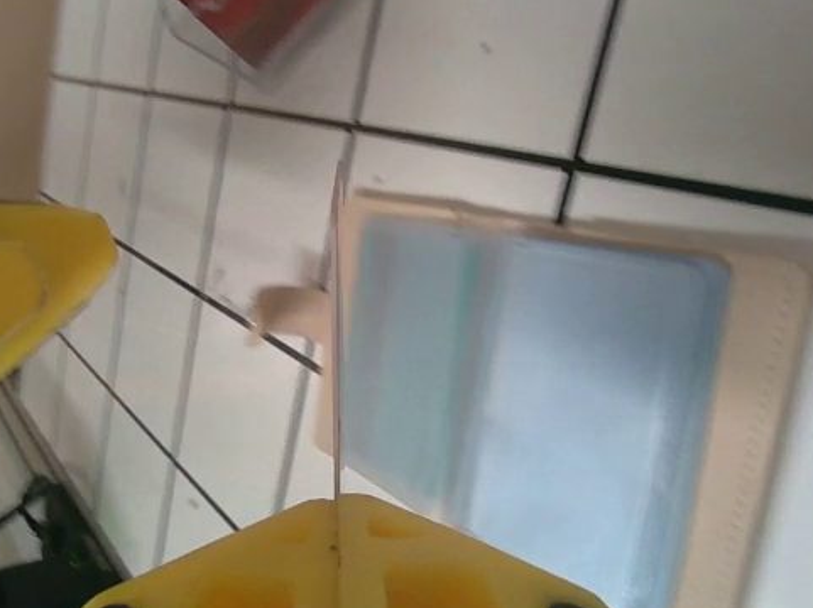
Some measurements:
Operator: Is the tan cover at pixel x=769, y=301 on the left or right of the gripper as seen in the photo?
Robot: In this image, the tan cover at pixel x=769, y=301 sits on the gripper's right.
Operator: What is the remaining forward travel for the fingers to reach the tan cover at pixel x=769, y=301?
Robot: Ignoring sideways offset, the tan cover at pixel x=769, y=301 is ahead of the fingertips along the approach axis by 66 mm.
